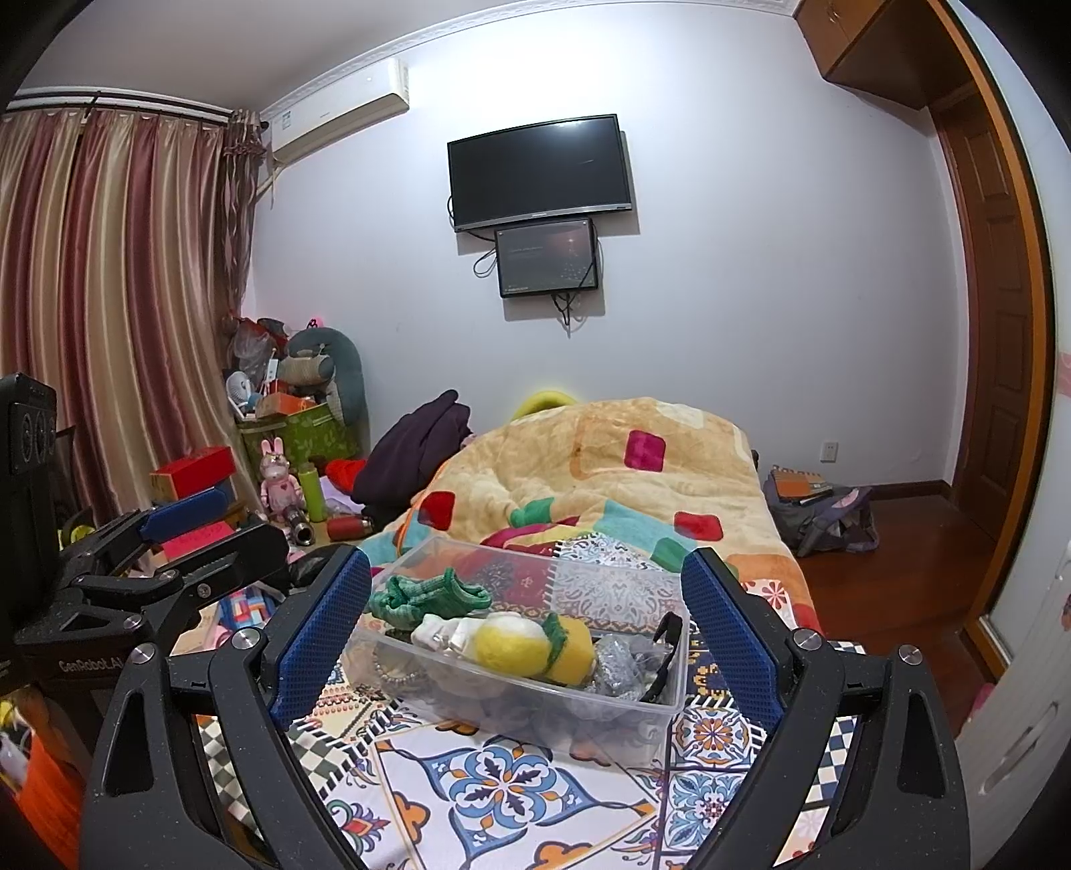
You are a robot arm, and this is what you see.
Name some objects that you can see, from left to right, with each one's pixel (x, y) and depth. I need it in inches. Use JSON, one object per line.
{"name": "red box", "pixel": [203, 468], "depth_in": 39.2}
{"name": "pink bunny toy", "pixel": [280, 489], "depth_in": 43.7}
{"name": "green bottle", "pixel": [308, 477], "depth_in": 43.8}
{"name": "green scrunchie", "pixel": [403, 603], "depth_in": 11.0}
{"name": "dark purple jacket", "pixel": [406, 458], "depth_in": 39.5}
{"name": "yellow plush toy", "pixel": [509, 643], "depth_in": 8.8}
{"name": "black television", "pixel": [573, 166], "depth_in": 52.7}
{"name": "clear plastic bin", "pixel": [624, 600], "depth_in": 16.1}
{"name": "patterned blanket", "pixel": [665, 481], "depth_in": 30.7}
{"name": "gray backpack", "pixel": [841, 519], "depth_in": 45.8}

